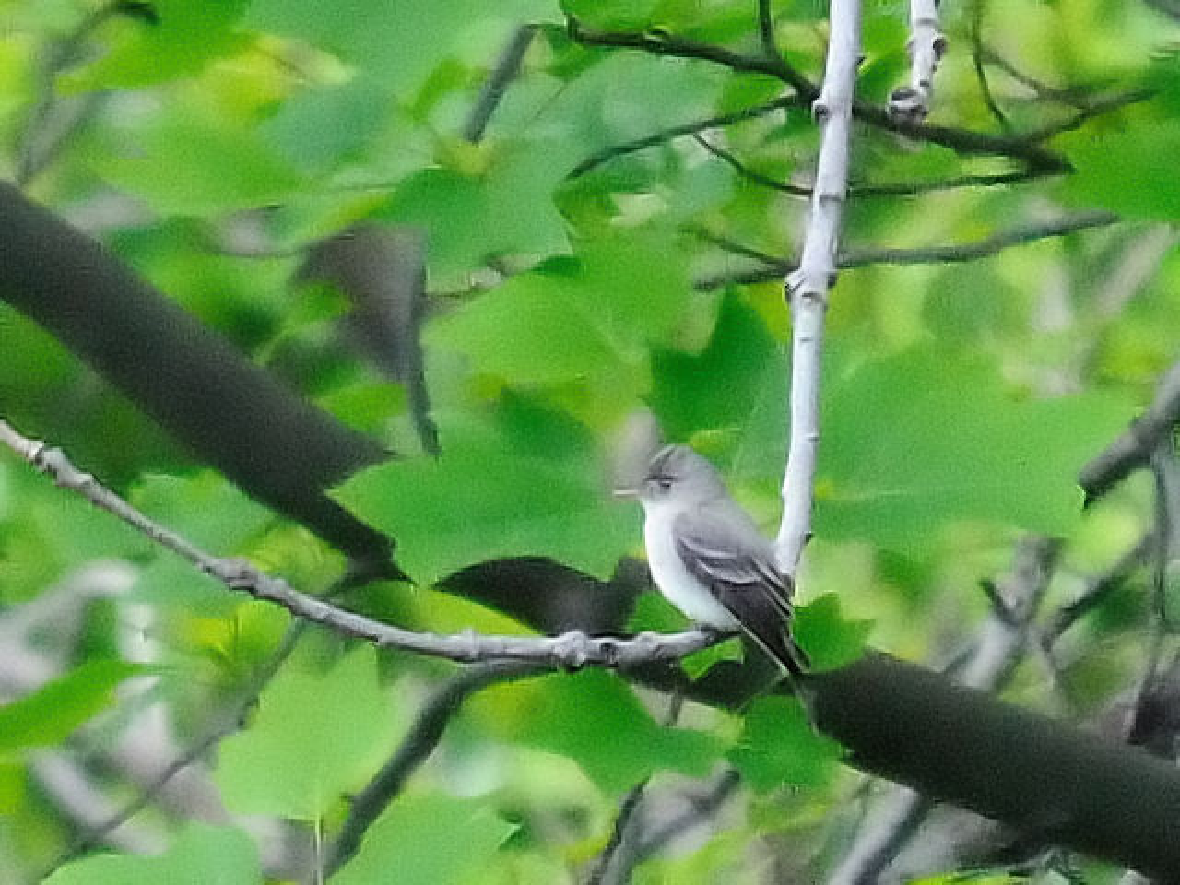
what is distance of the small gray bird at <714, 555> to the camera 4.1 ft
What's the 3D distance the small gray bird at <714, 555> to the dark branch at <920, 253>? 0.9 ft
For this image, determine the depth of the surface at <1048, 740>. 4.4 ft
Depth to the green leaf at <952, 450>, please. 3.6 ft
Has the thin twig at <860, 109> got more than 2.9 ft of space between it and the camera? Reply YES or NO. YES
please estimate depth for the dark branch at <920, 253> 4.7 ft
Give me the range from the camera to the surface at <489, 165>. 3.9 ft
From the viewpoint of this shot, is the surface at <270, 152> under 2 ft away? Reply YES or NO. NO
